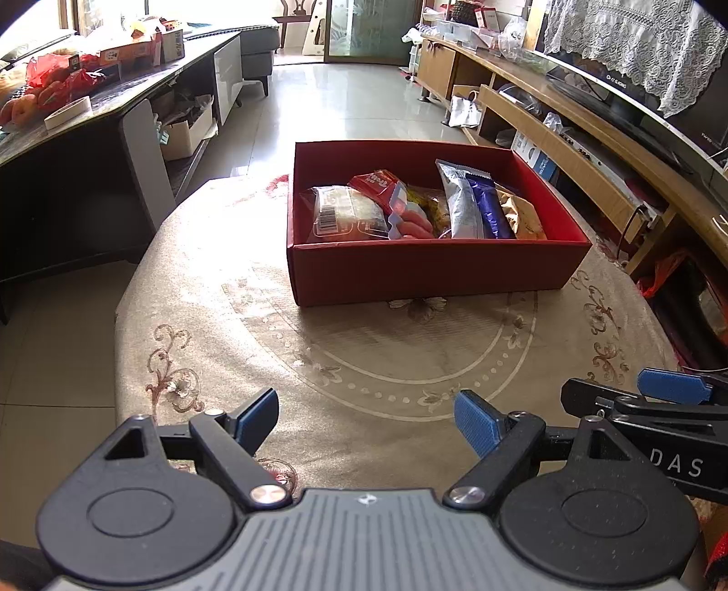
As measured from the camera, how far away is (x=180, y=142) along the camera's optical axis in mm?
672

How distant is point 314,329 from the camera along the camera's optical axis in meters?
0.273

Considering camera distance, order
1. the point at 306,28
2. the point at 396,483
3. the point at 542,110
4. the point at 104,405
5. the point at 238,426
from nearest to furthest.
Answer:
the point at 238,426, the point at 396,483, the point at 104,405, the point at 542,110, the point at 306,28

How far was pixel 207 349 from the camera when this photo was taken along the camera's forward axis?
0.827ft

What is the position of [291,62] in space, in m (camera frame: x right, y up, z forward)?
(-0.583, 1.955, 2.030)

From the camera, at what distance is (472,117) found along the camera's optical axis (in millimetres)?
963

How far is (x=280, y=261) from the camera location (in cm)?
31.4

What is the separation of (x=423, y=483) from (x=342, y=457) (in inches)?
2.27

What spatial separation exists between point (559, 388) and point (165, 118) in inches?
40.31

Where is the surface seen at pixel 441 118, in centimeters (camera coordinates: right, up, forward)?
(34.4, 90.8, 134.7)

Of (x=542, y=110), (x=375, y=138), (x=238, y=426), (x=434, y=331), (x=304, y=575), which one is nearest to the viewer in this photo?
(x=304, y=575)

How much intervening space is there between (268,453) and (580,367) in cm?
27.7

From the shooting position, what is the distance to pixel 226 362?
0.812 feet

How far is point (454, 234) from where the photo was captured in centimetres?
28.5

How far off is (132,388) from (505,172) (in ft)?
1.556

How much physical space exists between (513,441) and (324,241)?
0.227 meters

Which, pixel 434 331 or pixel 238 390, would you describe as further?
pixel 434 331

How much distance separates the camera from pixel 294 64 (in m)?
1.988

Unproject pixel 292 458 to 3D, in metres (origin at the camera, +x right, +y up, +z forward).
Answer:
(-0.050, -0.097, 0.211)

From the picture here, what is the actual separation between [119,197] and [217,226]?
247mm

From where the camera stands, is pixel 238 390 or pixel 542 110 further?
pixel 542 110

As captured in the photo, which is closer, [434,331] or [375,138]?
[434,331]

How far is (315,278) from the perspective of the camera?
254mm
